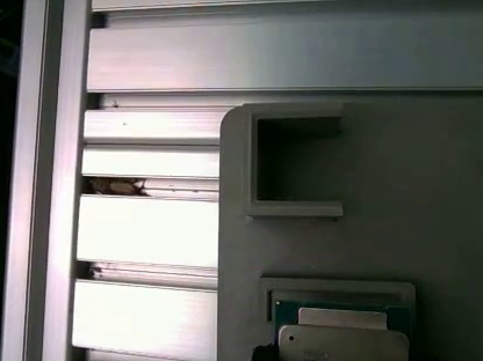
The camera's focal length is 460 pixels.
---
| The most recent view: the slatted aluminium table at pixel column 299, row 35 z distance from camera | 0.192 meters |
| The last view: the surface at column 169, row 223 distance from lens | 0.194 meters |
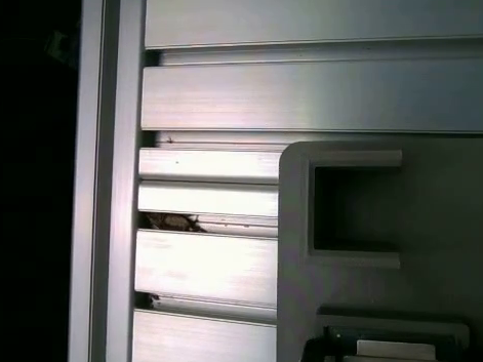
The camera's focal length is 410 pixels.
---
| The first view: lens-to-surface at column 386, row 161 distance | 0.173 meters |
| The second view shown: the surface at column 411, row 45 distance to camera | 0.160 meters |
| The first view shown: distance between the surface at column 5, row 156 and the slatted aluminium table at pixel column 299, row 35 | 1.000 meters |
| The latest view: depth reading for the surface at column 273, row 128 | 0.177 meters |
